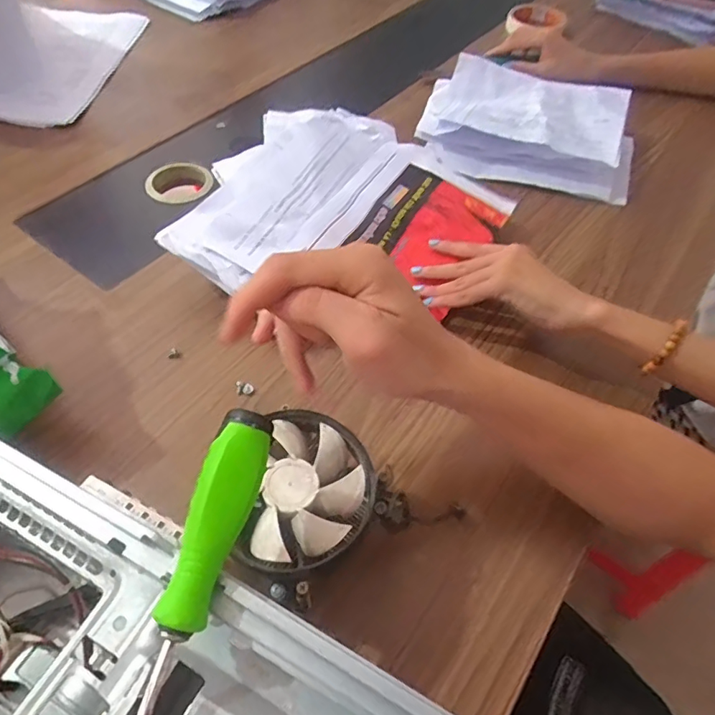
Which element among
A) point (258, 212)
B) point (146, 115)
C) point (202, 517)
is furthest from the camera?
point (146, 115)

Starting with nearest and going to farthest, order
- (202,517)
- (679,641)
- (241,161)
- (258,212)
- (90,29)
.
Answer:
(202,517) → (258,212) → (241,161) → (90,29) → (679,641)

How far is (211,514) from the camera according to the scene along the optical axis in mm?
223

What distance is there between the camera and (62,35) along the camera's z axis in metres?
0.762

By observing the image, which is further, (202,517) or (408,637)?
(408,637)

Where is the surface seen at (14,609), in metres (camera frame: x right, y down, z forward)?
(-0.202, 0.148, 0.302)

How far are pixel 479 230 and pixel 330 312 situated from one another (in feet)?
0.979

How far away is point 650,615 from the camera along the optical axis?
1017 mm

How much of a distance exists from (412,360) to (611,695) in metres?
0.452

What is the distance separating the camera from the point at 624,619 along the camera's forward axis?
3.400ft

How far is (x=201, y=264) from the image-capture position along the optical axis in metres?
0.422

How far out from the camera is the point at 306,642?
0.216m

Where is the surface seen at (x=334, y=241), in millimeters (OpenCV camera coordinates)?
(-21, -106, 471)

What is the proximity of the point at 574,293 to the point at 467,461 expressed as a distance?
15.6 cm

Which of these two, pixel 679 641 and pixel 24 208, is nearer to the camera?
pixel 24 208

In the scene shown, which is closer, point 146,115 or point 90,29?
point 146,115

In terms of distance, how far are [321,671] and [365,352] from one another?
136 mm

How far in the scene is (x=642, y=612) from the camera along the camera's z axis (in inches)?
40.23

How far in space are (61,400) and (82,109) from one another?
0.442 meters

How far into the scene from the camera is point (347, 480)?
295 mm

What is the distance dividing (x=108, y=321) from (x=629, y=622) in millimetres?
1119

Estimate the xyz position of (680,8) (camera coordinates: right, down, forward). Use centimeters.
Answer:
(71.5, -77.3, 113.7)

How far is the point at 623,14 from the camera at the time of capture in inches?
43.98
